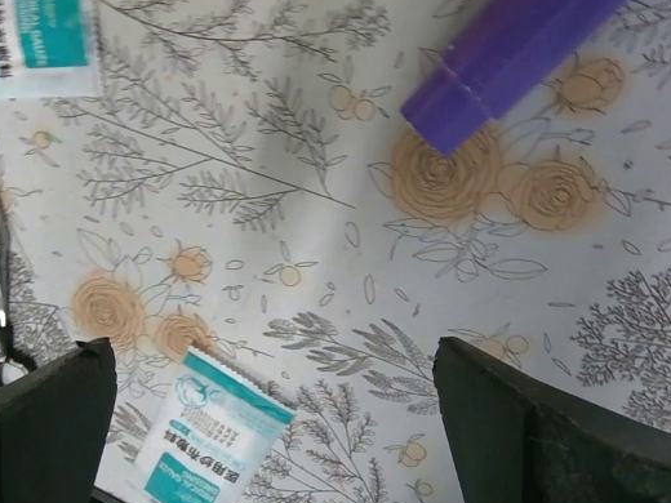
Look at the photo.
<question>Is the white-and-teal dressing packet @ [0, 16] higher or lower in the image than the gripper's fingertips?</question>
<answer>Higher.</answer>
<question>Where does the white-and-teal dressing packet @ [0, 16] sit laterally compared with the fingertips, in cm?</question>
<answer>Left: 12.1 cm.</answer>
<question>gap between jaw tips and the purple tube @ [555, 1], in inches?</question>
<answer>About 5.2 in.</answer>
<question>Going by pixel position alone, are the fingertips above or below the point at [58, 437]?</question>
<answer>Above.</answer>
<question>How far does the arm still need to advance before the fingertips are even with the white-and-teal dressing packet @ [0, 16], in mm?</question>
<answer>About 163 mm.</answer>
